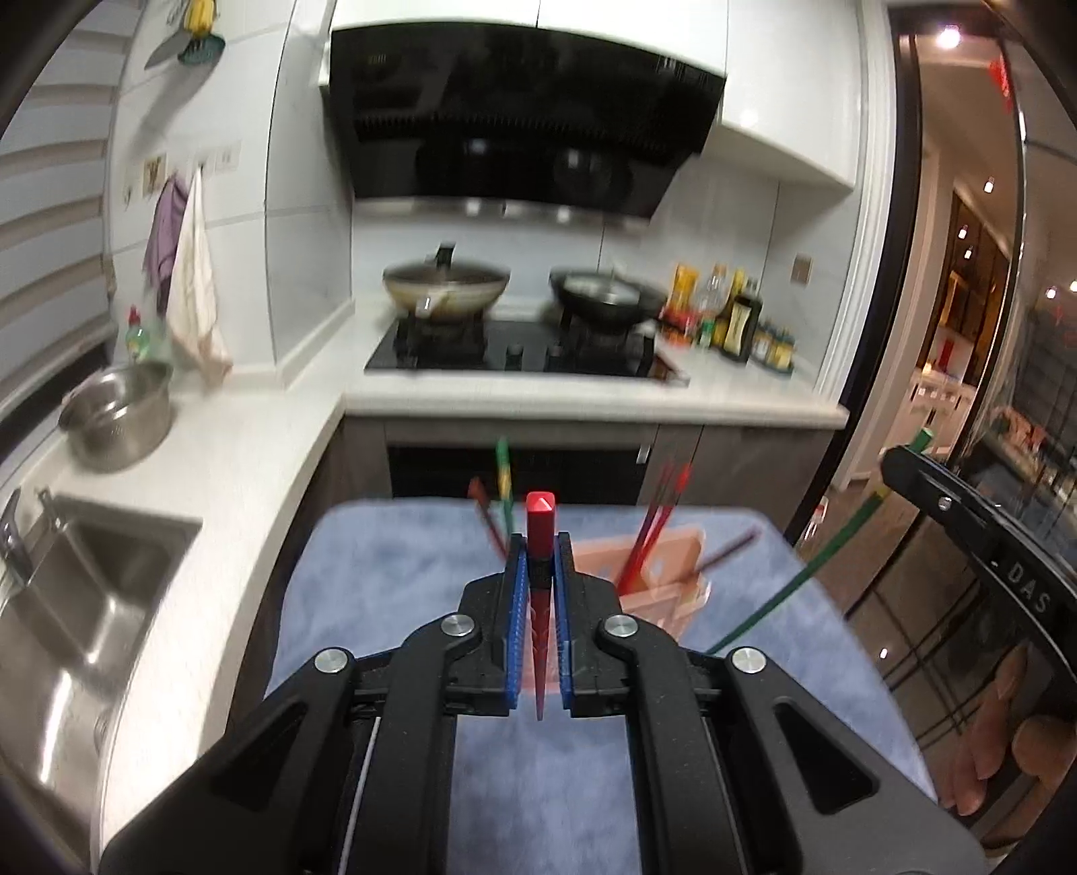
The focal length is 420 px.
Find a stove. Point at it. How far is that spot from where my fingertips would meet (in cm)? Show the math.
Where the fingertips would meet: at (538, 545), depth: about 13.1 cm
Stove: at (412, 344), depth: about 95.2 cm
Ahead = object depth - fingertip depth = 95.2 - 13.1 = 82.1 cm
Right of the fingertips: about -30.4 cm
Down from the fingertips: about -25.7 cm
Distance = sqrt(ahead^2 + right^2 + down^2) = sqrt(82.1^2 + (-30.4)^2 + (-25.7)^2) = 91.2 cm
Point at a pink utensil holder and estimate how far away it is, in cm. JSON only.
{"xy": [667, 606], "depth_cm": 32.0}
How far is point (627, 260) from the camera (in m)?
1.268
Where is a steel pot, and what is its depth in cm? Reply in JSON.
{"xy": [439, 287], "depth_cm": 86.1}
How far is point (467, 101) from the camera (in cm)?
68.8
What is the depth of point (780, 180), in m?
1.129
